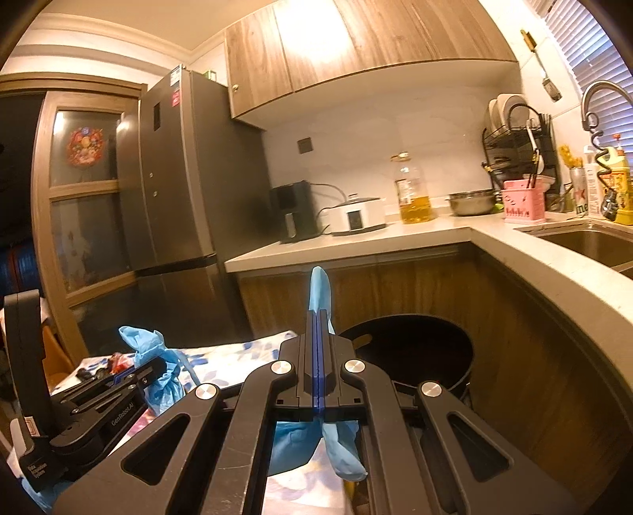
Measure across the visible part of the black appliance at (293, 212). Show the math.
Real size ≈ 20.9 cm
Opposite edges: (275, 216), (314, 208)
Size in the image = sqrt((314 - 275)^2 + (216 - 208)^2) = 40 px
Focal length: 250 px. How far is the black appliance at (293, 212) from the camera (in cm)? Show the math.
Depth = focal length * real size / size in the image = 250 * 20.9 / 40 = 130.6 cm
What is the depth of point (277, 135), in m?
1.408
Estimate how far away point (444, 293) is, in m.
0.770
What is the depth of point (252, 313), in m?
1.073
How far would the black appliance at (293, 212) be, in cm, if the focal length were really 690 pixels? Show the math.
Depth = focal length * real size / size in the image = 690 * 20.9 / 40 = 360.5 cm
